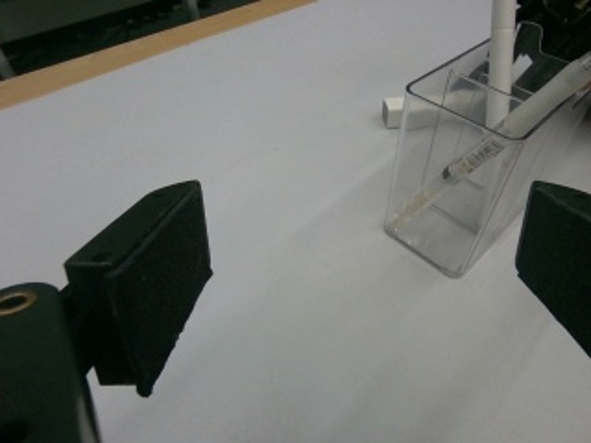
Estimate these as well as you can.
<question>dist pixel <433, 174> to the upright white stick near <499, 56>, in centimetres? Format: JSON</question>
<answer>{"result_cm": 8.6}</answer>
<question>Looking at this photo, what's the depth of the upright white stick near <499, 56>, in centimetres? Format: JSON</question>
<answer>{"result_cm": 21.7}</answer>
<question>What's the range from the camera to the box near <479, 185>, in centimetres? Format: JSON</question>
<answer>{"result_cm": 18.3}</answer>
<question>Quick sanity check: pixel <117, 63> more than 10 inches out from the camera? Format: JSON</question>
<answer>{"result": true}</answer>
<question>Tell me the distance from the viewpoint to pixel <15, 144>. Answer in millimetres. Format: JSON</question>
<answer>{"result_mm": 345}</answer>
